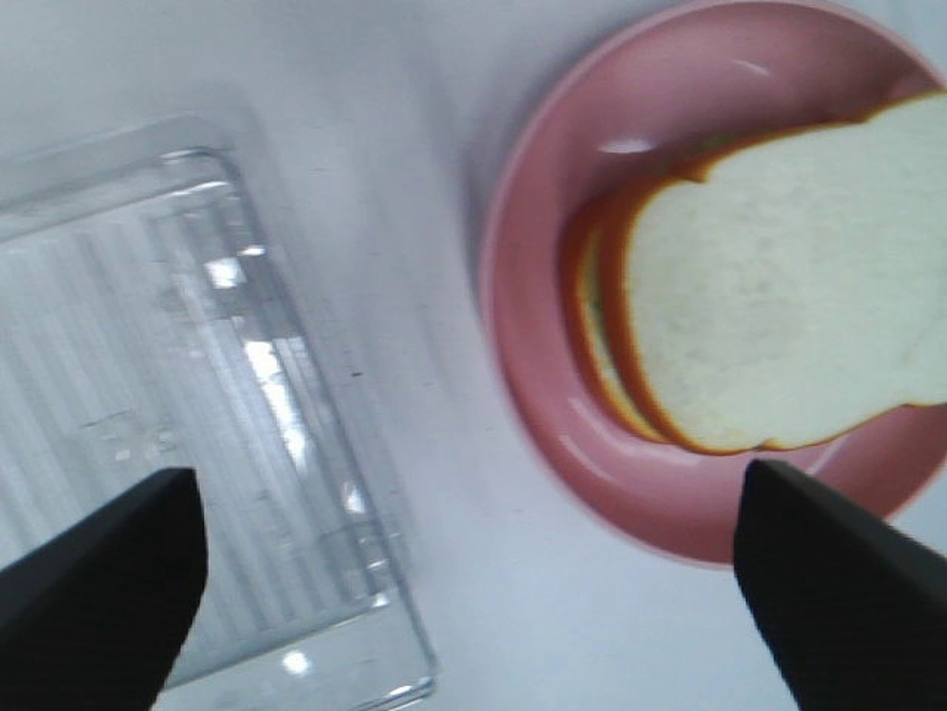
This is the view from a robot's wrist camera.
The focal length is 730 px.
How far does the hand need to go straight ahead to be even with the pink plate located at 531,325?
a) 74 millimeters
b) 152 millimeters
b
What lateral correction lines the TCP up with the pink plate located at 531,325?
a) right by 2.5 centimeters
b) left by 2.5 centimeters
a
